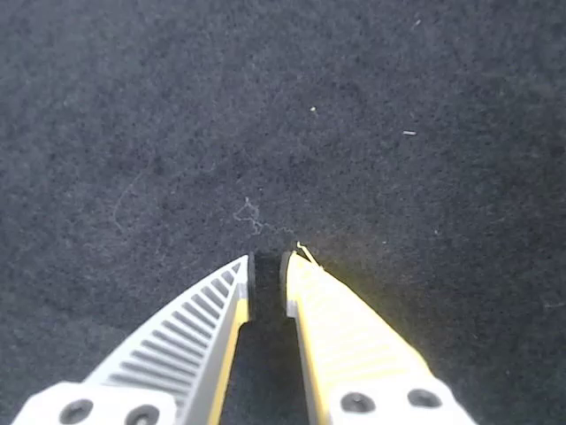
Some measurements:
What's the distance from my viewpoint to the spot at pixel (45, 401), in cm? 7.0
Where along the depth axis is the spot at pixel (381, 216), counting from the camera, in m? 0.123
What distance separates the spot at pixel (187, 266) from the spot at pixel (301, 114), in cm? 5.9
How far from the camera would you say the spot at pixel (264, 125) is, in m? 0.120
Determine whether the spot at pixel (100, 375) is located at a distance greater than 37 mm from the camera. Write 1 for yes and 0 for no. 1
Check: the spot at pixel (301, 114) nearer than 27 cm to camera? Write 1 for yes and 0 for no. 1
